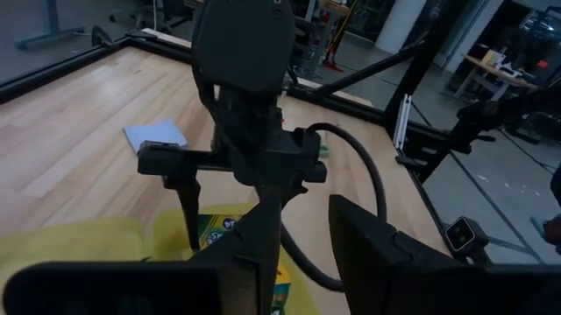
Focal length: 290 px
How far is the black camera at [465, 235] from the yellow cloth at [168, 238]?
42.9 cm
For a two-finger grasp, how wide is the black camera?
5.1 cm
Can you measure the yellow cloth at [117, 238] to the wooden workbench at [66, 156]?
15.4 cm
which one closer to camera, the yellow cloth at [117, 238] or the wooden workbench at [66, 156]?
the yellow cloth
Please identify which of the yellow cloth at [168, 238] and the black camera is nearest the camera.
the yellow cloth
